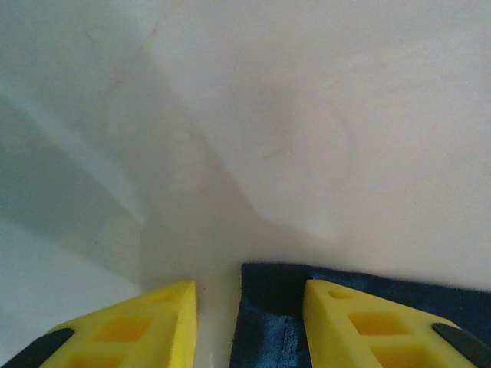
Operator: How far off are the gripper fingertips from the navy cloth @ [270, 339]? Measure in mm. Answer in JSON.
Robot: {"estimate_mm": 17}
